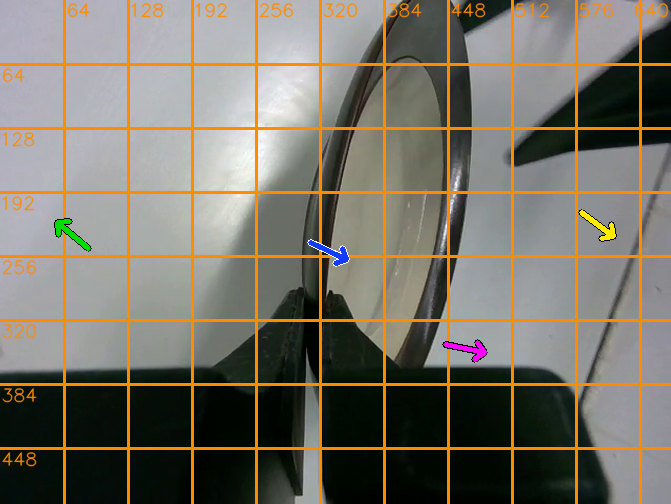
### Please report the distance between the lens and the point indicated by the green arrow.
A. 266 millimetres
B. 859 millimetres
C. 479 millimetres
A

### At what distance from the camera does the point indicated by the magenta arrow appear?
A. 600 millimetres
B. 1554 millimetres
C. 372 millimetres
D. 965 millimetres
C

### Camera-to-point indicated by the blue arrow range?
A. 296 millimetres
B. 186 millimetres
B

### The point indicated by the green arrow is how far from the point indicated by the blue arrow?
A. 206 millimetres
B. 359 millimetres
A

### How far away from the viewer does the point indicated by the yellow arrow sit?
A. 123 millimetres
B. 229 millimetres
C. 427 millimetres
C

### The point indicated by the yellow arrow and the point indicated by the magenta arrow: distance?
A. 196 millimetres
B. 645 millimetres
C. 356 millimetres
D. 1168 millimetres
A

